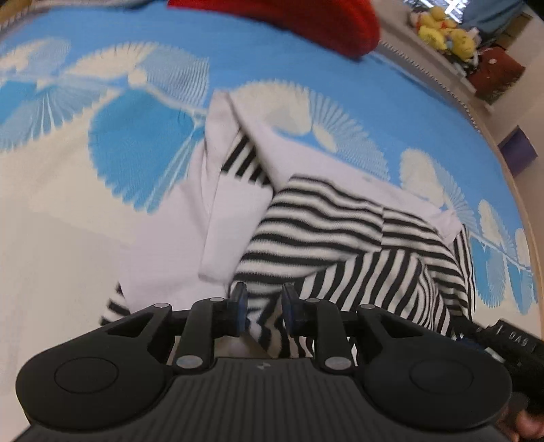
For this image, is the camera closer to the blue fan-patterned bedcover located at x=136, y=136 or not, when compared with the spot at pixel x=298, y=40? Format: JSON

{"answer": true}

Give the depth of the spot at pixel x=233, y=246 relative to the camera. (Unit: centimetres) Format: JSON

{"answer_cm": 21.1}

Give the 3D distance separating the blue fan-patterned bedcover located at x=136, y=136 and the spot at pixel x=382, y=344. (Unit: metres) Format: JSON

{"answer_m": 0.273}

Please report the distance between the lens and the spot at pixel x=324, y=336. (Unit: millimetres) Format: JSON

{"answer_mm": 74}

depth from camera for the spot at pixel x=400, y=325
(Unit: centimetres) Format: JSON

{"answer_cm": 7.8}

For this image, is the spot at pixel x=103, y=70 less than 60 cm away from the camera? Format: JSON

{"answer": true}

